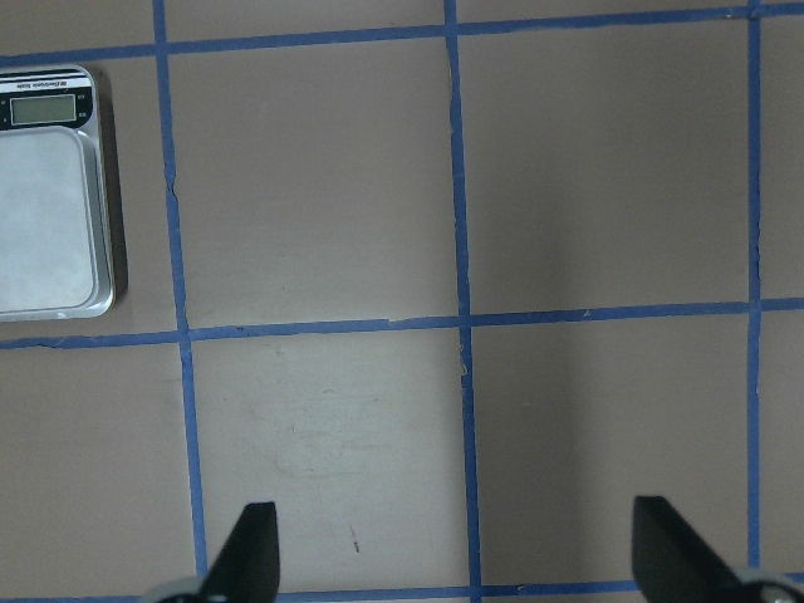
Tell me the horizontal and vertical moves to align the end effector with the kitchen scale at <50, 201>. Answer in metres. left 0.295 m and up 0.104 m
Still short of the kitchen scale at <50, 201> after the jaws advance 0.24 m straight ahead? yes
